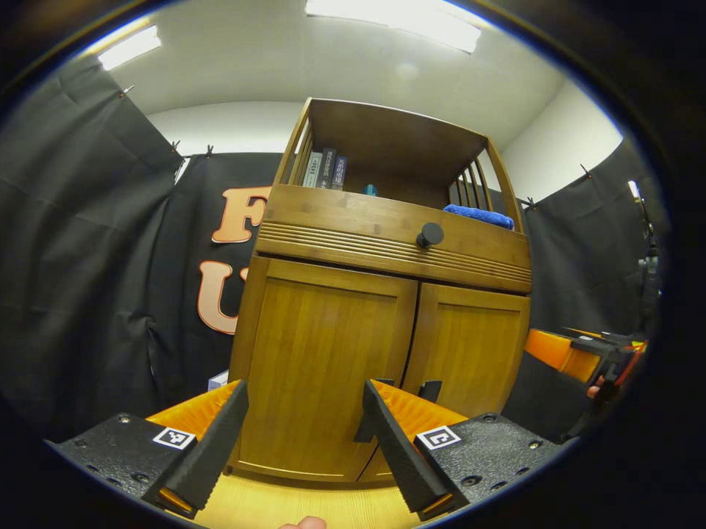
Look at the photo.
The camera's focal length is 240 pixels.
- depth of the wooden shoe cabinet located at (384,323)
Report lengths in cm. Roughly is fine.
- About 36cm.
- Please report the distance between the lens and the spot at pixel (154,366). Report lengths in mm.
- About 643mm.
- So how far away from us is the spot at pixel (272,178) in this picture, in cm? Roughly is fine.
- About 96cm.
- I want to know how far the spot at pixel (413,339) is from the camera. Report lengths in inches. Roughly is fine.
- About 14in.
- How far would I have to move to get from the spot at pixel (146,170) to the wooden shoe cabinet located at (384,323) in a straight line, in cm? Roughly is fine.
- About 118cm.
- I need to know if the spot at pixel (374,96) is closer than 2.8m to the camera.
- Yes.
